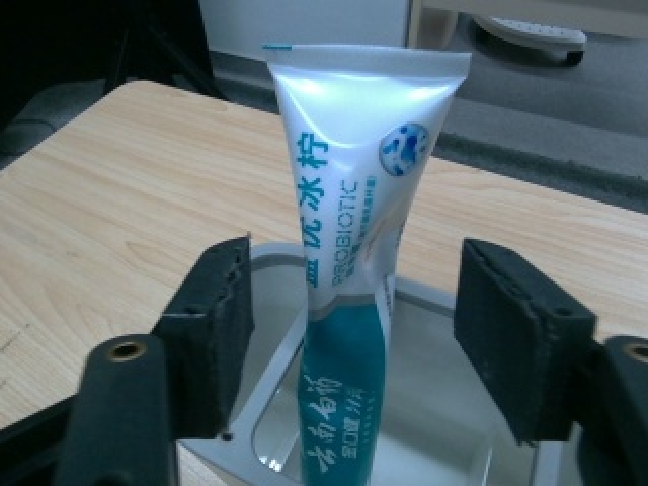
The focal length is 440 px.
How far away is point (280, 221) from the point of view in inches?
12.78

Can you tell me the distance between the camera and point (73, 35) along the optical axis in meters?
1.281

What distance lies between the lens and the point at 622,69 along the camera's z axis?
153.9cm

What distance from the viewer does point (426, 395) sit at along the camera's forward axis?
18.7 centimetres

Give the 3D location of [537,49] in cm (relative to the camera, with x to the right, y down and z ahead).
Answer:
(79.5, -72.0, 164.2)

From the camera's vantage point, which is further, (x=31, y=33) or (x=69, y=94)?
(x=69, y=94)

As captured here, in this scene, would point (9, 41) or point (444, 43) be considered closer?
point (9, 41)

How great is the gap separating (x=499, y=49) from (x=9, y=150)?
171.5 cm

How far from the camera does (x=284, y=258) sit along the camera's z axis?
0.165 metres

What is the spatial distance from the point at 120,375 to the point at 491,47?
1.895 metres

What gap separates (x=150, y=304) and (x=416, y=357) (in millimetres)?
183

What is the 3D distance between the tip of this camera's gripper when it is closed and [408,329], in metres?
0.060

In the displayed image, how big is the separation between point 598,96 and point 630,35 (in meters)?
0.432

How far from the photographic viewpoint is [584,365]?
71 mm

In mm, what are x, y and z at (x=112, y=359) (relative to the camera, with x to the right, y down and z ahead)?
(-31, 17, 64)

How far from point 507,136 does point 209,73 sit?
930 millimetres

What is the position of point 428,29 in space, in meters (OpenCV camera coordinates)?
(0.345, -0.707, 1.456)

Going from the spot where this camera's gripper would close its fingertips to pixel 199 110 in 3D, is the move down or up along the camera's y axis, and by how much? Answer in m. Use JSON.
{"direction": "up", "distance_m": 0.136}

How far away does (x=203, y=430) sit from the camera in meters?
0.074

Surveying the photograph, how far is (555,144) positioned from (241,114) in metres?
1.170

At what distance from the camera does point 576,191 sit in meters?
1.173

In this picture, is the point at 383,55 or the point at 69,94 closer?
the point at 383,55

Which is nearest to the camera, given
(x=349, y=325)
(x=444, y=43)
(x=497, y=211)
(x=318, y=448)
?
(x=349, y=325)

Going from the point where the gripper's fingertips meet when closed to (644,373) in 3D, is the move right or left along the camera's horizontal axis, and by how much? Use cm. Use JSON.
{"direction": "right", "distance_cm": 3.8}

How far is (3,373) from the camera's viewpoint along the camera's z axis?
0.252 meters

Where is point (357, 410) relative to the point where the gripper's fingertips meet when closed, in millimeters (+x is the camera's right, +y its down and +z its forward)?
(3, 42, 20)

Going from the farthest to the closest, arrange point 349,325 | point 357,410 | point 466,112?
point 466,112 → point 357,410 → point 349,325
